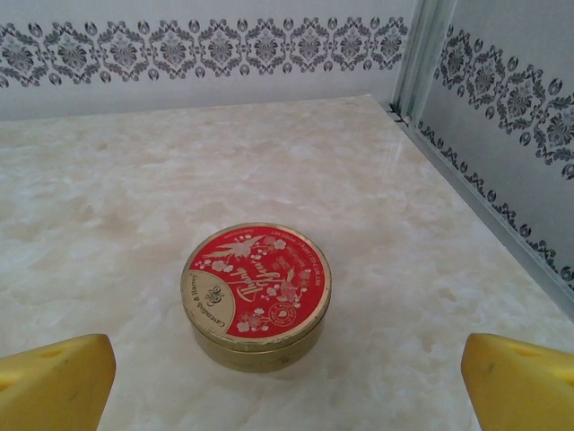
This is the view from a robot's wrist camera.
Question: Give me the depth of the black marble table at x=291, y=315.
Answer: I can't answer that: there isn't a black marble table in the photo.

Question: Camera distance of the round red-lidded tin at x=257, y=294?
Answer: approximately 221 mm

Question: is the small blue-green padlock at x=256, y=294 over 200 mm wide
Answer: I can't see the small blue-green padlock here.

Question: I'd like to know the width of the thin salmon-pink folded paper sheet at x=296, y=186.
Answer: The camera can't see the thin salmon-pink folded paper sheet from here.

